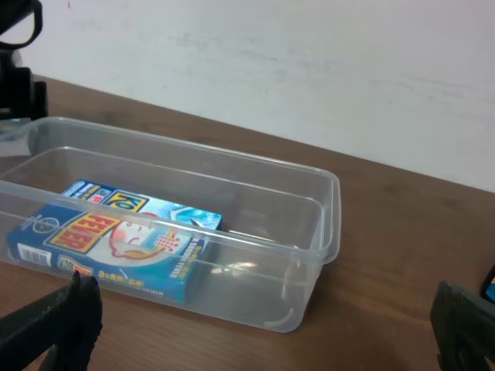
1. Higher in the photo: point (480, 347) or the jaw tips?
the jaw tips
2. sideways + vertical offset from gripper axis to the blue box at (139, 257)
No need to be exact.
10 centimeters to the left; 9 centimeters down
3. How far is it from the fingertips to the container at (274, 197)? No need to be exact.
26 centimeters
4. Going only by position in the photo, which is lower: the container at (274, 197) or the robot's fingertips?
the robot's fingertips
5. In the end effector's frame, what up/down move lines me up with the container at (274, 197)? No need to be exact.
9 centimeters down
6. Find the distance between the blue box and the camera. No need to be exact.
27 centimeters
